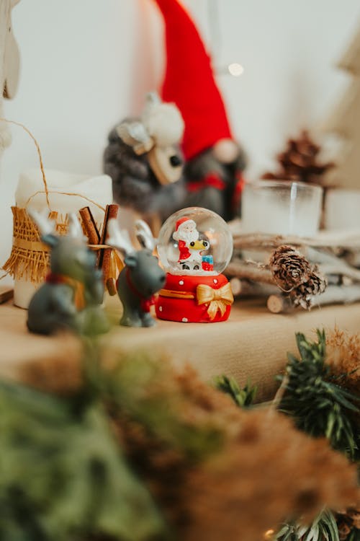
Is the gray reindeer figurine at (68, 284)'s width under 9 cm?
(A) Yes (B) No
A
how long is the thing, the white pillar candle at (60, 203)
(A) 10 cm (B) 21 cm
A
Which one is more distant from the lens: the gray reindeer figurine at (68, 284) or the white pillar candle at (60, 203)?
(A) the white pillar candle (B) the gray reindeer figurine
A
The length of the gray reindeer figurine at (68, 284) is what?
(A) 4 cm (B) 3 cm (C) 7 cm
C
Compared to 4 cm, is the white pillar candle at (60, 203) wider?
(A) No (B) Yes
B
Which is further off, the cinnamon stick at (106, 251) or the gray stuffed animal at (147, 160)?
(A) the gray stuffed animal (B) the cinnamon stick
A
